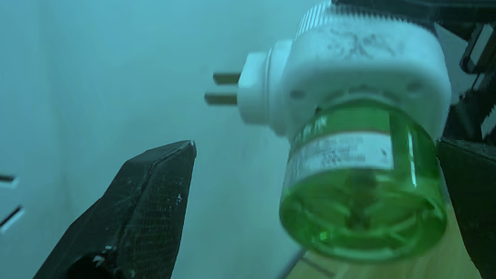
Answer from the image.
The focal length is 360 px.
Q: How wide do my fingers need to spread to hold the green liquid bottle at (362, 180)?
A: 38 mm
